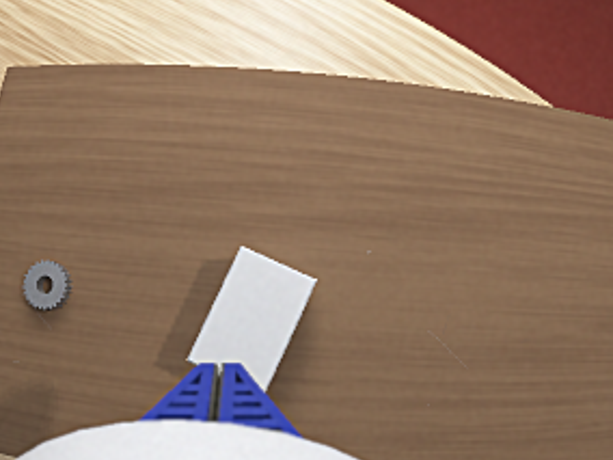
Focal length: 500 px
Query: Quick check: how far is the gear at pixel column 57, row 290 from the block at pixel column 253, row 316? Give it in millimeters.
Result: 114 millimeters.
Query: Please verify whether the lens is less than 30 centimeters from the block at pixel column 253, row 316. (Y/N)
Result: Y.
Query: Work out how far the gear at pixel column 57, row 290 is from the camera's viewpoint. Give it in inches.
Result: 9.9 inches.
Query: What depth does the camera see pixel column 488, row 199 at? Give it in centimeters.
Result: 29.2 centimeters.
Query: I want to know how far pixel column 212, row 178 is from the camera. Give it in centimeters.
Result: 28.2 centimeters.
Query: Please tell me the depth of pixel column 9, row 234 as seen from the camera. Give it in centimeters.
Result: 26.6 centimeters.
